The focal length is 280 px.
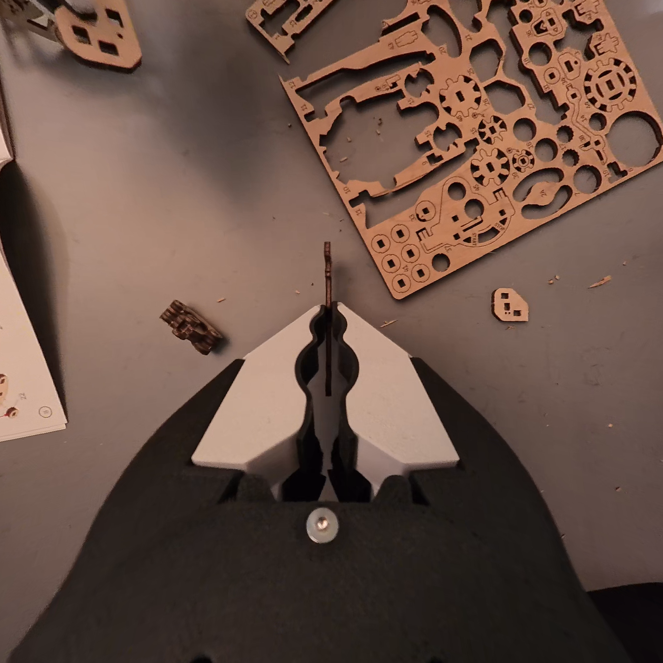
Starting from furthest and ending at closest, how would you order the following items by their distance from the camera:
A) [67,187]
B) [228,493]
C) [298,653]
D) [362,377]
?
[67,187], [362,377], [228,493], [298,653]

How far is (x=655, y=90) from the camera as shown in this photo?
0.160 metres

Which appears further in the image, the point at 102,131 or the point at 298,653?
the point at 102,131

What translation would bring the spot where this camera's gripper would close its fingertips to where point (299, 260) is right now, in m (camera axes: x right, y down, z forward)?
(-0.017, -0.026, 0.003)

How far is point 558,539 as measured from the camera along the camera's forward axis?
52 mm

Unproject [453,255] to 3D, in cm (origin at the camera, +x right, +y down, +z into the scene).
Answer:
(6.7, -4.2, 15.4)

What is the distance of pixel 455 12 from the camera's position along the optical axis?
6.17 inches

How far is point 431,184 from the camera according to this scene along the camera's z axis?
157mm

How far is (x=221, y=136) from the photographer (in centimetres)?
15.5

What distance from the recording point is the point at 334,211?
156 millimetres

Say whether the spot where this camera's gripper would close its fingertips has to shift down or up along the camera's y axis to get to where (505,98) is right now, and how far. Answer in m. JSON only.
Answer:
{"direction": "up", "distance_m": 0.118}

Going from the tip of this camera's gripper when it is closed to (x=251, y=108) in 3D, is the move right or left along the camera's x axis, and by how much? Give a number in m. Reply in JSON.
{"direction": "left", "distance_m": 0.044}

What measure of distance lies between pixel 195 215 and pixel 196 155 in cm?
3.3

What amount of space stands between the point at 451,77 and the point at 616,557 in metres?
0.285

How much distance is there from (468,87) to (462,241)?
85 mm

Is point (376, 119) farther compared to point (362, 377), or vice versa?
point (376, 119)

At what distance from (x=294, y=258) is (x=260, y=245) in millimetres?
20

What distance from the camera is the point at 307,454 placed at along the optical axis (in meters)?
0.154

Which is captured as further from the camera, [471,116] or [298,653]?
[471,116]

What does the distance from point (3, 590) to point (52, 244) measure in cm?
18.9

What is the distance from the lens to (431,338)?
157 mm

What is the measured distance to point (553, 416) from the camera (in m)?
0.158

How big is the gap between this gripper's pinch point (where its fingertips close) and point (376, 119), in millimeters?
108

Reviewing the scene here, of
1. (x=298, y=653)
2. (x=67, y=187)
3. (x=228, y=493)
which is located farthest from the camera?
(x=67, y=187)

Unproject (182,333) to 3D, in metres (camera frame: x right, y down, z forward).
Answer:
(-0.074, 0.001, 0.139)

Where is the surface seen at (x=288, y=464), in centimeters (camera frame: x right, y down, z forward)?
(-1.1, 3.4, 7.2)
